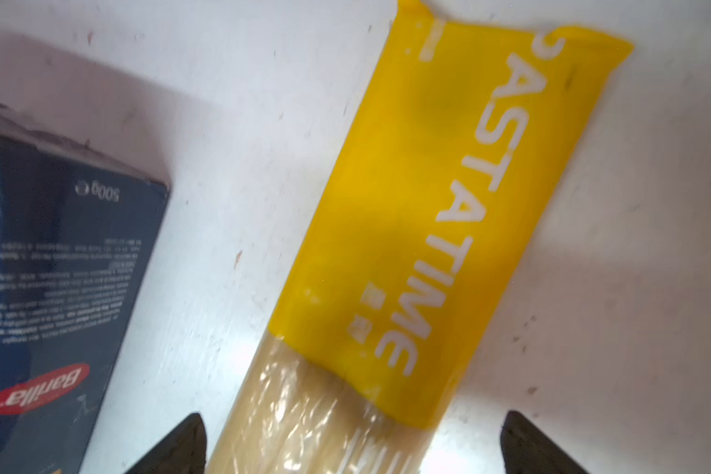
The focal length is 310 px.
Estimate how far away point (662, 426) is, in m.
0.119
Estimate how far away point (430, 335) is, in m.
0.117
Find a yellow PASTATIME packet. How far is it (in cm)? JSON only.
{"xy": [479, 100], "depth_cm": 11.3}
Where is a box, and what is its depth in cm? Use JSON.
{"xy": [39, 218], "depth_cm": 11.9}
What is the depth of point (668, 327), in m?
0.119
